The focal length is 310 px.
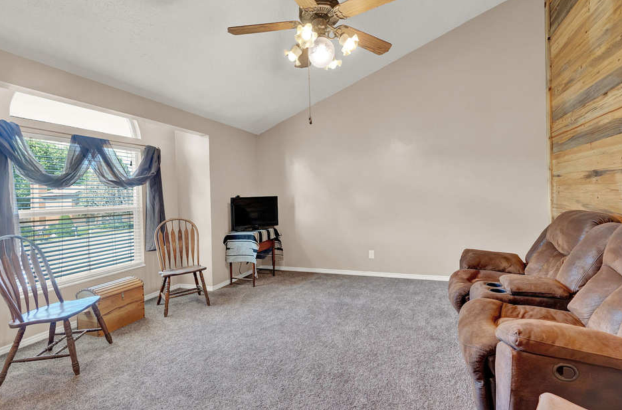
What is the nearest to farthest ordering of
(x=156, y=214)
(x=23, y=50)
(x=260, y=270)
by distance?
1. (x=23, y=50)
2. (x=156, y=214)
3. (x=260, y=270)

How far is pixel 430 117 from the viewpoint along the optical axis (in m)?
4.12

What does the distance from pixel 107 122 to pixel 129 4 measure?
6.08 feet

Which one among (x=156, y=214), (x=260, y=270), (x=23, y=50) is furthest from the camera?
(x=260, y=270)

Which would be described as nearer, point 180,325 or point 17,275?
point 17,275

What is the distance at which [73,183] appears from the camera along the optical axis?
3.02 metres

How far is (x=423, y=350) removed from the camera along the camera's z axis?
235 cm

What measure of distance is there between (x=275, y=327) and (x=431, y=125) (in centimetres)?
320

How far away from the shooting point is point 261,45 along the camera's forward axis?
2.90 meters

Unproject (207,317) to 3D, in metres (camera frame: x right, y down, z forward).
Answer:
(-1.04, 1.13, 3.18)

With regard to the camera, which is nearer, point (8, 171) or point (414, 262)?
point (8, 171)

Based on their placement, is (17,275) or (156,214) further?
(156,214)

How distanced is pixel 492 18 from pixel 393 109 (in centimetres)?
160

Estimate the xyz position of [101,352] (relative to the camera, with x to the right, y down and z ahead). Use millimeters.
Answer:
(-1654, 1165, 2533)

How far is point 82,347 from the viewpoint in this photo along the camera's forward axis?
105 inches

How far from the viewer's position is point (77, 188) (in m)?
3.22

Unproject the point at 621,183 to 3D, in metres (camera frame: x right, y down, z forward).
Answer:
(2.14, -0.15, 2.06)

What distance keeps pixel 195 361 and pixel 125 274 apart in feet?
6.15

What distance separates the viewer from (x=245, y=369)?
7.23ft

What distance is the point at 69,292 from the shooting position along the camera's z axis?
3119mm

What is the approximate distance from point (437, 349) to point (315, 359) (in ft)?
3.08

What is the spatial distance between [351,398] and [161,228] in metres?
2.99

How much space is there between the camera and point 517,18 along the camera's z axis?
3.64 metres
